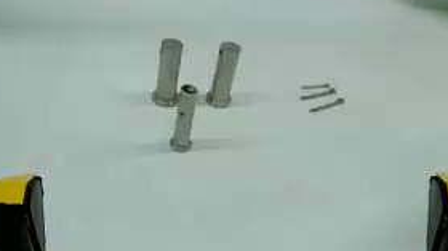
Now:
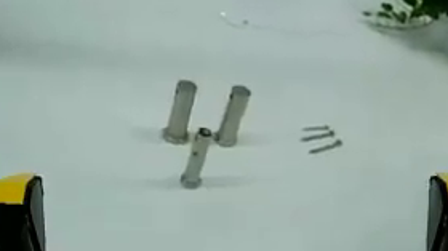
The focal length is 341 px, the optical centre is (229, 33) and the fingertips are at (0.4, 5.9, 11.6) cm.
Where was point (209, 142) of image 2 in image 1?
[197, 101]
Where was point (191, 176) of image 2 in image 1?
[180, 139]
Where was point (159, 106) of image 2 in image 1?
[147, 69]
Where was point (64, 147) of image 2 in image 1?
[55, 120]
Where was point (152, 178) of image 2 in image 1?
[142, 142]
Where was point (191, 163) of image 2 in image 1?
[178, 125]
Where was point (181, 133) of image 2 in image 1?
[171, 95]
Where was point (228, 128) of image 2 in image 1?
[219, 87]
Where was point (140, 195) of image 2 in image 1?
[130, 163]
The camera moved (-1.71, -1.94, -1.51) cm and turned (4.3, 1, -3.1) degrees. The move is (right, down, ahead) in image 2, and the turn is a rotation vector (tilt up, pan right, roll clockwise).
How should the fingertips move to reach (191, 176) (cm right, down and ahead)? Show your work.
Match in image 1: (180, 139)
Lens distortion: large, but it has little effect on this depth
Without the rotation = (180, 139) rotated by (-4.3, -1, 3.1) degrees = (166, 165)
Parallax in x = 166 − 191 = -25 px
Pixels from centre = 166 − 229 = -63 px
Depth = (focal length × move right − pixels from centre × move ahead) ÷ parallax = (341 × (-1.71) − (-63) × (-1.51)) ÷ (-25) = (-583.11 − 95.13) ÷ (-25) = -678.24 ÷ (-25) = 27.1 cm
Right of the camera ≈ -3.3 cm
Down from the camera ≈ 12.2 cm
From the fingertips = (right, down, depth) − fingertips = (-3.3, 12.2, 27.1) − (0.4, 5.9, 11.6) = (-3.7, 6.3, 15.5) cm
Would the fingertips close on that exact spot? no
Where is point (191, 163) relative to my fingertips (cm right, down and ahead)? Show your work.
Match in image 1: (178, 125)
Lens distortion: small
Without the rotation = (178, 125) rotated by (-4.3, -1, 3.1) degrees = (165, 150)
Parallax in x = 165 − 191 = -26 px
Pixels from centre = 165 − 229 = -64 px
Depth = (focal length × move right − pixels from centre × move ahead) ÷ parallax = (341 × (-1.71) − (-64) × (-1.51)) ÷ (-26) = (-583.11 − 96.64) ÷ (-26) = -679.75 ÷ (-26) = 26.1 cm
Right of the camera ≈ -3.1 cm
Down from the camera ≈ 10.6 cm
From the fingertips = (right, down, depth) − fingertips = (-3.1, 10.6, 26.1) − (0.4, 5.9, 11.6) = (-3.5, 4.7, 14.5) cm
Would the fingertips close on that exact spot? no
